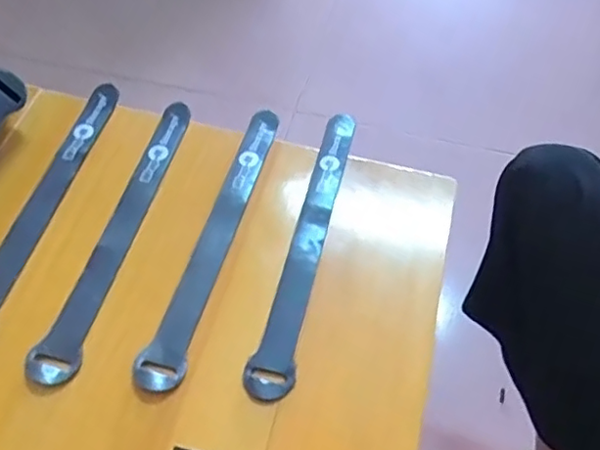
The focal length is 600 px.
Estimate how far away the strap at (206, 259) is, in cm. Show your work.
Edges: (277, 120), (147, 392)
Real size ≈ 18.5 cm
Apparent size = sqrt((277 - 147)^2 + (392 - 120)^2) = 301 px
Distance = focal length * real size / apparent size = 600 * 18.5 / 301 = 36.9 cm
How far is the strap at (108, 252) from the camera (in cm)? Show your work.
Edges: (189, 113), (37, 386)
Real size ≈ 19.1 cm
Apparent size = sqrt((189 - 37)^2 + (386 - 113)^2) = 312 px
Distance = focal length * real size / apparent size = 600 * 19.1 / 312 = 36.7 cm
